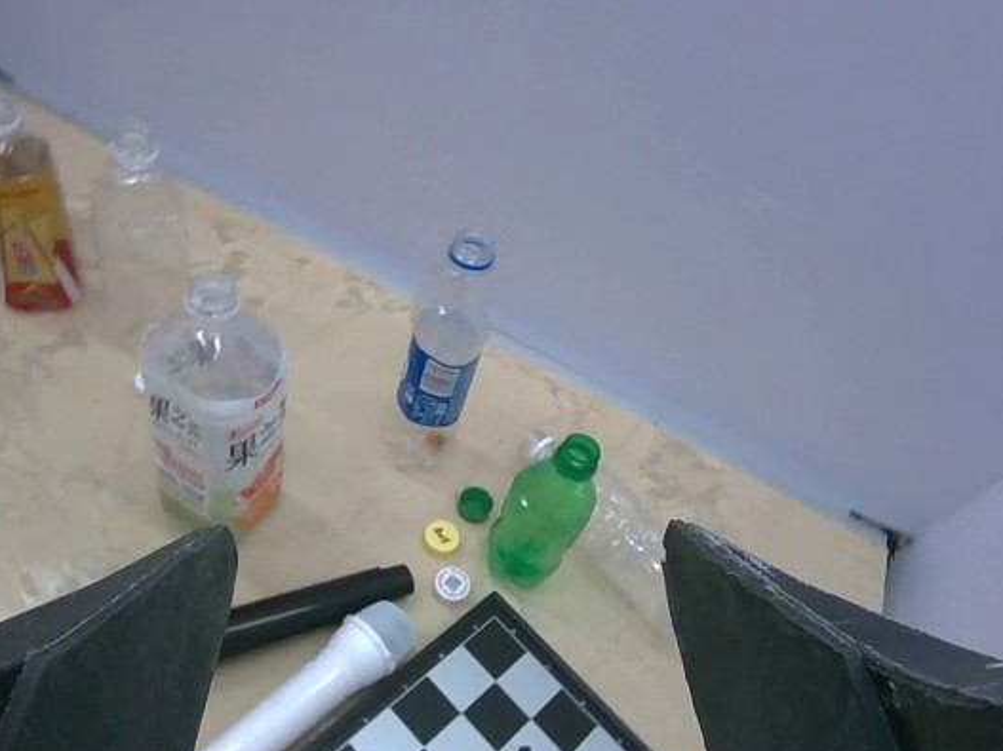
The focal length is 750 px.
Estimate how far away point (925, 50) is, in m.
0.490
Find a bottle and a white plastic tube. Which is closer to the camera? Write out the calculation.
Bottle: pixel (216, 367), depth ≈ 43.5 cm
White plastic tube: pixel (375, 637), depth ≈ 50.6 cm
Depths: 43.5 < 50.6
Answer: bottle
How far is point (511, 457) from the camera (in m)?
0.689
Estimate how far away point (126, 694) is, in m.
0.101
